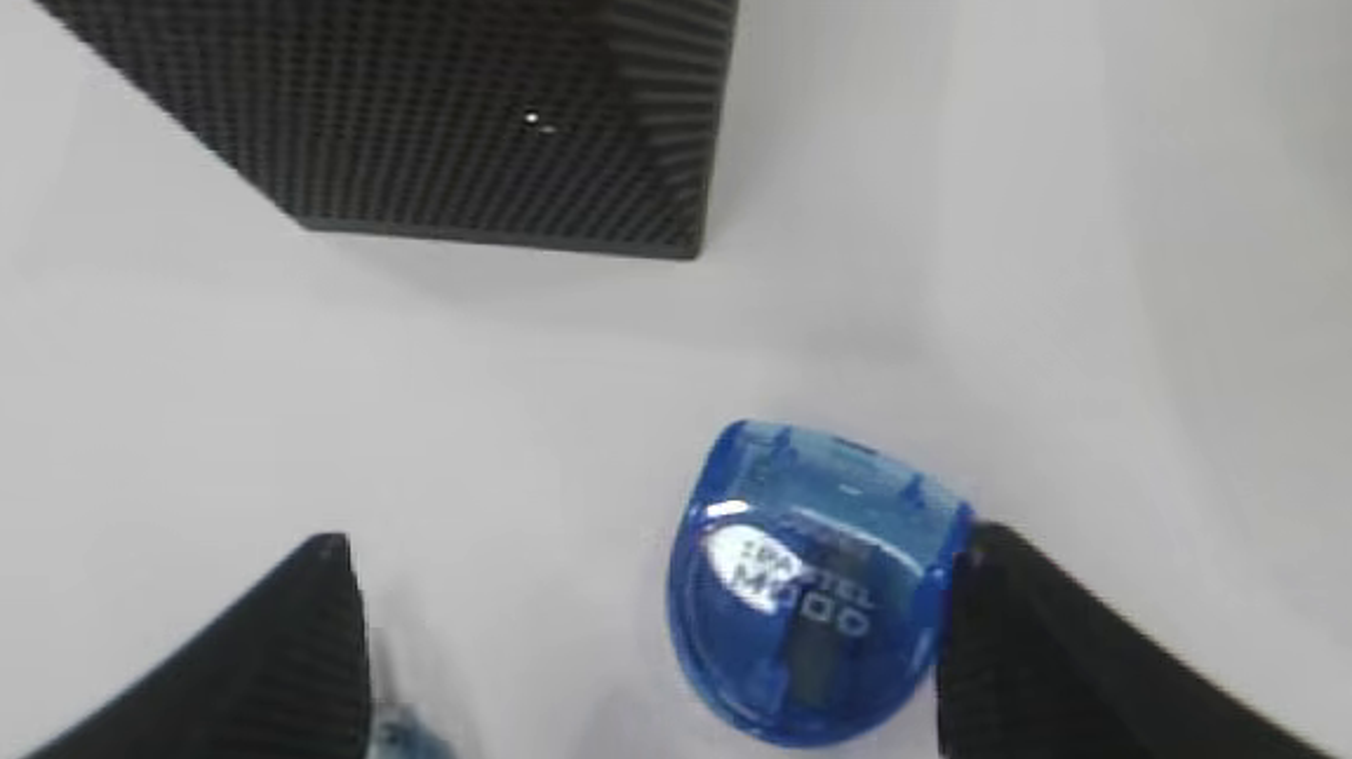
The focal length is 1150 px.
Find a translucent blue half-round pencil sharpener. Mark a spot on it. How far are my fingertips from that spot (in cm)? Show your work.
Where the fingertips would meet: at (644, 562), depth ≈ 12.1 cm
Translucent blue half-round pencil sharpener: at (812, 583), depth ≈ 15.0 cm
Ahead = object depth - fingertip depth = 15.0 - 12.1 = 2.9 cm
Right of the fingertips ≈ 2.1 cm
Down from the fingertips ≈ 0.9 cm
Total distance = sqrt(ahead^2 + right^2 + down^2) = sqrt(2.9^2 + 2.1^2 + 0.9^2) = 3.7 cm
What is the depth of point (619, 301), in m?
0.186
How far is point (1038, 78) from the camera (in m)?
0.184
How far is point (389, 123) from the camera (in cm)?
15.5
